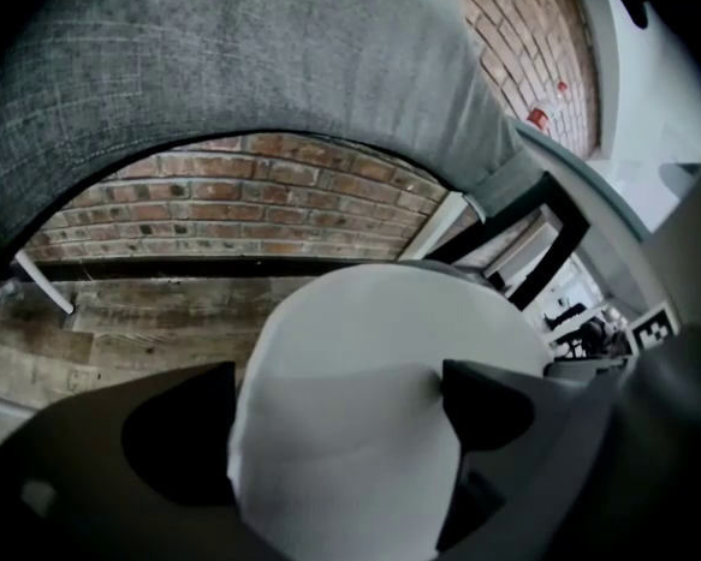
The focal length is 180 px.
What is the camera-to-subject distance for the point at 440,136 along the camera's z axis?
157mm

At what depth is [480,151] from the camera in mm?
167

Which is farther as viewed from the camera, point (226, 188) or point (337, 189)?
point (337, 189)

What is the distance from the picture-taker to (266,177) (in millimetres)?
346

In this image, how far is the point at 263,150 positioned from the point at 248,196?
11.6 cm

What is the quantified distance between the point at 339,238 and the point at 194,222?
42.4 cm

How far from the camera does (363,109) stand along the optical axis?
0.112 metres

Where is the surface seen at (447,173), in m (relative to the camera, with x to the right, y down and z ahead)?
(0.123, -0.134, 0.194)

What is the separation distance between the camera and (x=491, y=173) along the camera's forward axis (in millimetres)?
182

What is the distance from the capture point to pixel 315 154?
34.1 cm

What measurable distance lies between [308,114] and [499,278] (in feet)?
6.378

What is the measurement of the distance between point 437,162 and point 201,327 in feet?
2.145

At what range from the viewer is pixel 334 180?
0.410m

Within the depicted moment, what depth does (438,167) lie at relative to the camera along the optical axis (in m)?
0.188

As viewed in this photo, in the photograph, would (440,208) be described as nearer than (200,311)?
No

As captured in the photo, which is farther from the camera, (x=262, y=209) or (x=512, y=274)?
(x=512, y=274)

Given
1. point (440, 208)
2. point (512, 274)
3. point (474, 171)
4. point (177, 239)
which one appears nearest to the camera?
point (474, 171)

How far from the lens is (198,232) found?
15.13 inches

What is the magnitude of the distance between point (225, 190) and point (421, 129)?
1.321 feet

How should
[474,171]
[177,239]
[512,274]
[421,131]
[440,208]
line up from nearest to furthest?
[421,131], [474,171], [177,239], [440,208], [512,274]

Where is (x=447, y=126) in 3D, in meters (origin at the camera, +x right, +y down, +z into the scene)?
(0.108, -0.168, 0.149)

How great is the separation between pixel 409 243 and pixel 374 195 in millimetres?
295

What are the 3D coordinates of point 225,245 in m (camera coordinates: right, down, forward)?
(-0.359, -0.100, 0.452)
